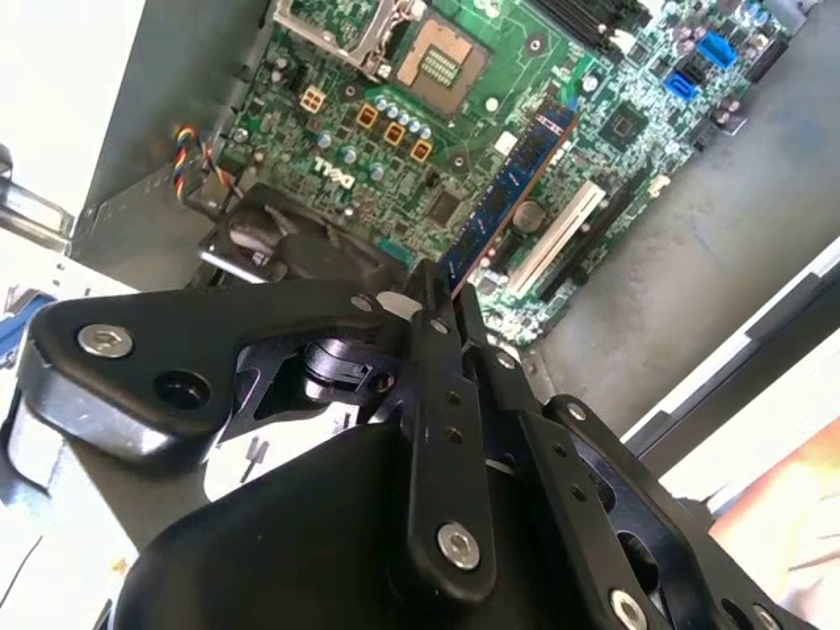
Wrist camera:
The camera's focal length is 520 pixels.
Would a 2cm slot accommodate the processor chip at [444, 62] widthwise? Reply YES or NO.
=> NO
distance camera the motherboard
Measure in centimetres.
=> 31.0cm
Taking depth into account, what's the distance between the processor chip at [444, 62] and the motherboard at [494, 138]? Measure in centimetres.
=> 5.2cm
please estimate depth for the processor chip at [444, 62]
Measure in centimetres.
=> 28.9cm
